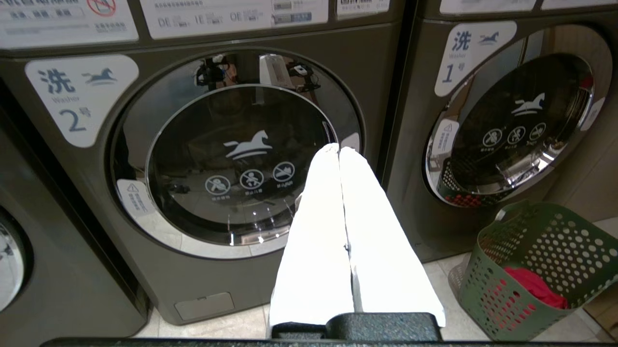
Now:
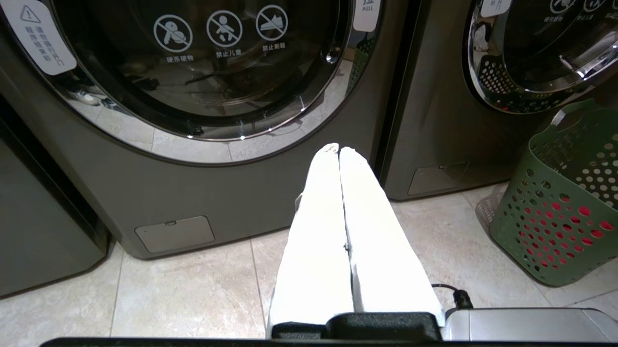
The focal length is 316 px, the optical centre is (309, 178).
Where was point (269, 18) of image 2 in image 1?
[282, 169]
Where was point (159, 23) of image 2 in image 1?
[209, 180]
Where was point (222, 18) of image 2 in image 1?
[250, 174]
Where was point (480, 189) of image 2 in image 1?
[452, 258]
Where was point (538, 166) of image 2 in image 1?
[483, 256]
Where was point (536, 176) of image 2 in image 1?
[483, 262]
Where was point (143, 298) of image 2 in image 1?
out of view
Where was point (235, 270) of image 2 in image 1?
[251, 333]
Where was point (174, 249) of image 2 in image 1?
[202, 317]
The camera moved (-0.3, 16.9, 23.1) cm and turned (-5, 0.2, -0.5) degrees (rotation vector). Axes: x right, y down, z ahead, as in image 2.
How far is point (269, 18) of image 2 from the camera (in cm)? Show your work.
Match in image 1: (282, 169)
Lens distortion: small
Without the rotation = (282, 169) rotated by (5, -0.2, 0.5) degrees = (281, 141)
Shift in y = 141 - 18 = 123 px
Pixels from centre = 141 - 178 = -37 px
Depth = (focal length × move down - pixels from centre × move ahead) / shift = (316 × 16.9 - (-37) × 23.1) / 123 = (5340.4 - (-854.7)) / 123 = 6195.1 / 123 = 50.4 cm
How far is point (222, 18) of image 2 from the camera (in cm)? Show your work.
Match in image 1: (250, 174)
Lens distortion: small
Without the rotation = (250, 174) rotated by (5, -0.2, 0.5) degrees = (249, 146)
Shift in y = 146 - 18 = 128 px
Pixels from centre = 146 - 178 = -32 px
Depth = (focal length × move down - pixels from centre × move ahead) / shift = (316 × 16.9 - (-32) × 23.1) / 128 = (5340.4 - (-739.2)) / 128 = 6079.6 / 128 = 47.5 cm
